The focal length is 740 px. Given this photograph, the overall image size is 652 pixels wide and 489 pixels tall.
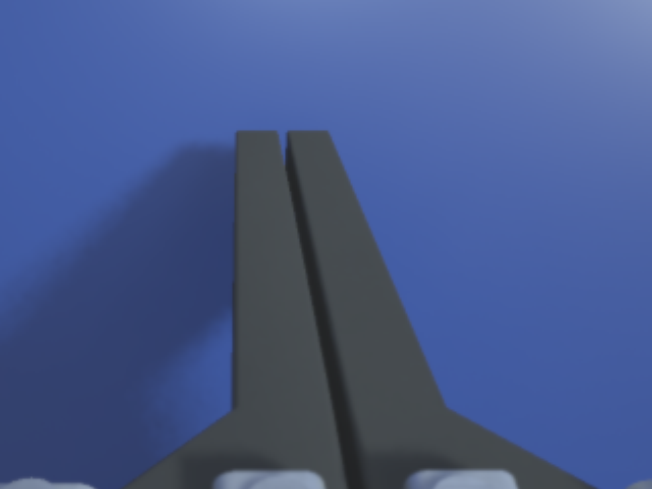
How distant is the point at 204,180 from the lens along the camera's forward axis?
105mm

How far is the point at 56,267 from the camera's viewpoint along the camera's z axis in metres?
0.107

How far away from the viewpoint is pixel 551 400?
0.380ft

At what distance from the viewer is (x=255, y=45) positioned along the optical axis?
10.0 centimetres

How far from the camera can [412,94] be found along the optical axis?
0.104 meters
